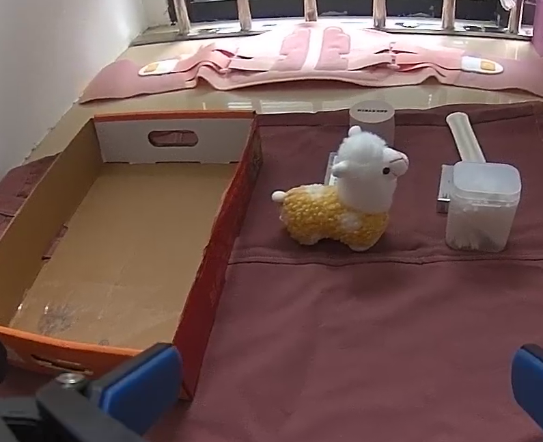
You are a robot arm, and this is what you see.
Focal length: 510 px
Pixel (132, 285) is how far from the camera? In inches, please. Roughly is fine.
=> Roughly 20 inches.
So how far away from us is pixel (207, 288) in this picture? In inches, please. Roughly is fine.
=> I'd say 17 inches.
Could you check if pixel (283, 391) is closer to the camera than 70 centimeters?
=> yep
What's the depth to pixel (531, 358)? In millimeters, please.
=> 109 millimeters or so.
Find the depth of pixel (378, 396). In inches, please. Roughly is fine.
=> Roughly 15 inches from the viewpoint.
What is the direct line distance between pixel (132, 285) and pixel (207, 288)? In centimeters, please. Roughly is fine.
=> ~11 centimeters
